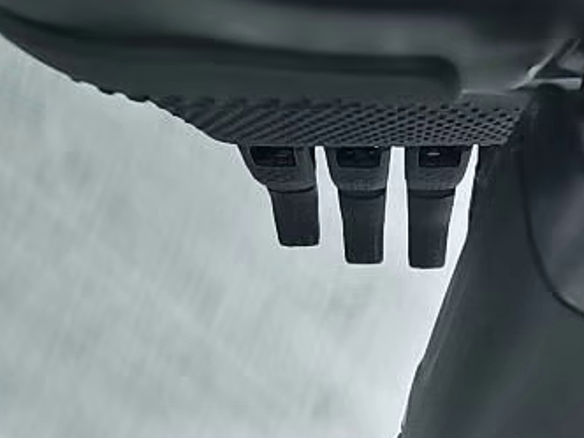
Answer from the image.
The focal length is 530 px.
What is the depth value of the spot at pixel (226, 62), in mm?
Roughly 67 mm
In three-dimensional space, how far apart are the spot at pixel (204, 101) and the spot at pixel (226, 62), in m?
Roughly 0.012 m
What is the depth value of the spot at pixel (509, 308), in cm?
Roughly 6.7 cm
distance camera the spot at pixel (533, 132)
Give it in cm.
Roughly 6.5 cm
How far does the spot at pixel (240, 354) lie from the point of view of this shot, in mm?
Roughly 667 mm
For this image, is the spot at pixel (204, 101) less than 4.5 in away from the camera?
Yep
